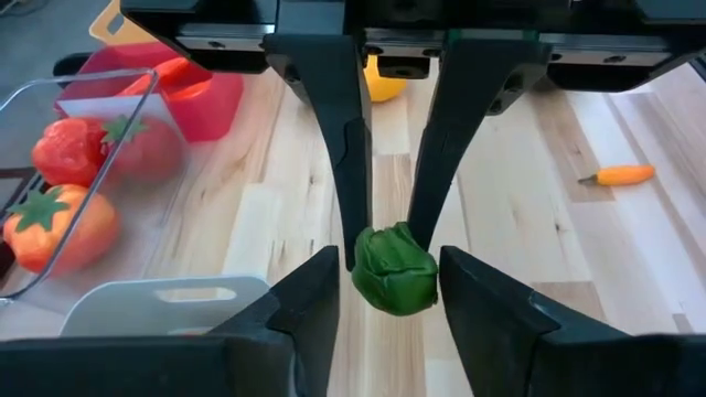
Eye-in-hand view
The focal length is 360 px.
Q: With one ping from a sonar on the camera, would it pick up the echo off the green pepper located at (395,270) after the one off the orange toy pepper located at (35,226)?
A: No
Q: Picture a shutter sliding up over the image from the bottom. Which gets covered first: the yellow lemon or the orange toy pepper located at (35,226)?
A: The orange toy pepper
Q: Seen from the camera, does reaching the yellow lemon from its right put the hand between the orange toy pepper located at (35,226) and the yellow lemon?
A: No
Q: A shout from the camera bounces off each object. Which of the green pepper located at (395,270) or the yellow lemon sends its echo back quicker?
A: The green pepper
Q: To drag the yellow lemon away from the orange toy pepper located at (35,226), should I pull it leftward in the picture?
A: No
